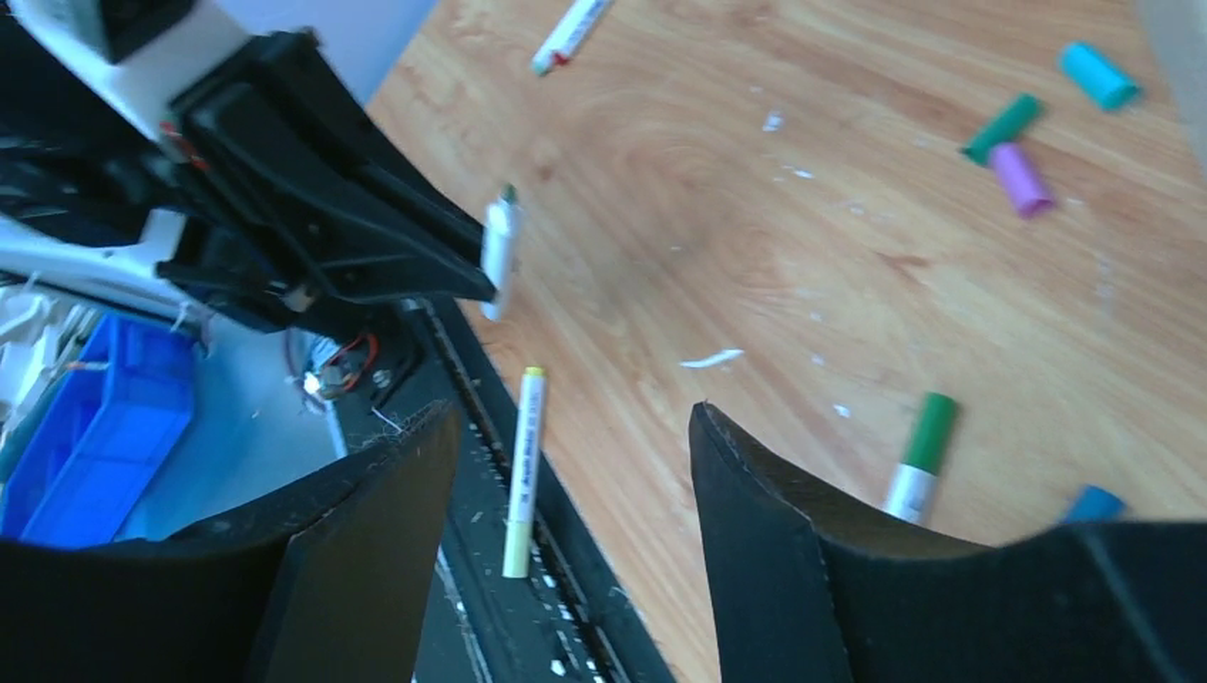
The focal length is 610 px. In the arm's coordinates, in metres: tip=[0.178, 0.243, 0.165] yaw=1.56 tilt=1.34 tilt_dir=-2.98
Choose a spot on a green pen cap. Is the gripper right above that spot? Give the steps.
Green pen cap: at (937, 416)
Going straight down, the gripper lands at: (800, 500)
Error right in the picture ≈ 0.061 m
Error up in the picture ≈ 0.025 m
Picture right, in the arm's axes = (cos(yaw), sin(yaw)) = (cos(1.56), sin(1.56)) = (0.011, 1.000)
Picture up, in the arm's axes = (-sin(yaw), cos(yaw)) = (-1.000, 0.011)
Move = error right * picture right + error up * picture up = 0.061 * (0.011, 1.000) + 0.025 * (-1.000, 0.011) = (-0.024, 0.061) m
Target = tip + move = (0.178, 0.243) + (-0.024, 0.061) = (0.154, 0.304) m
Distance to move = sqrt((-0.024)^2 + 0.061^2) = 0.066 m
Lined up (within 0.02 m)? 0.066 >= 0.02, so no
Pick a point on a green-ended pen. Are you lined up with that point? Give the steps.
Green-ended pen: at (915, 480)
Going straight down, the gripper lands at: (800, 500)
Error right in the picture ≈ 0.049 m
Error up in the picture ≈ 0.002 m
Picture right, in the arm's axes = (cos(yaw), sin(yaw)) = (cos(1.56), sin(1.56)) = (0.011, 1.000)
Picture up, in the arm's axes = (-sin(yaw), cos(yaw)) = (-1.000, 0.011)
Move = error right * picture right + error up * picture up = 0.049 * (0.011, 1.000) + 0.002 * (-1.000, 0.011) = (-0.001, 0.049) m
Target = tip + move = (0.178, 0.243) + (-0.001, 0.049) = (0.177, 0.292) m
Distance to move = sqrt((-0.001)^2 + 0.049^2) = 0.049 m
Lined up (within 0.02 m)? 0.049 >= 0.02, so no
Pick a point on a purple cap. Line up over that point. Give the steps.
Purple cap: at (1019, 181)
Going straight down, the gripper lands at: (800, 500)
Error right in the picture ≈ 0.109 m
Error up in the picture ≈ 0.111 m
Picture right, in the arm's axes = (cos(yaw), sin(yaw)) = (cos(1.56), sin(1.56)) = (0.011, 1.000)
Picture up, in the arm's axes = (-sin(yaw), cos(yaw)) = (-1.000, 0.011)
Move = error right * picture right + error up * picture up = 0.109 * (0.011, 1.000) + 0.111 * (-1.000, 0.011) = (-0.110, 0.110) m
Target = tip + move = (0.178, 0.243) + (-0.110, 0.110) = (0.068, 0.353) m
Distance to move = sqrt((-0.110)^2 + 0.110^2) = 0.156 m
Lined up already (within 0.02 m)? 0.156 >= 0.02, so no
